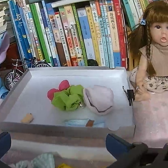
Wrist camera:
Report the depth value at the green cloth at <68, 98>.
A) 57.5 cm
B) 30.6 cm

B

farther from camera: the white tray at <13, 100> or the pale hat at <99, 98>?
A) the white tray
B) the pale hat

A

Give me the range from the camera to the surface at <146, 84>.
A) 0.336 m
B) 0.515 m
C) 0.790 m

A

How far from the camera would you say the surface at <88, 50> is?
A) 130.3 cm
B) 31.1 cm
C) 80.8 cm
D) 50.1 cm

D

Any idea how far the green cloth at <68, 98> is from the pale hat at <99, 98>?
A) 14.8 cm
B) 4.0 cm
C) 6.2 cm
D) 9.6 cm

C

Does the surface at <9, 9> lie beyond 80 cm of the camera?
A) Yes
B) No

B

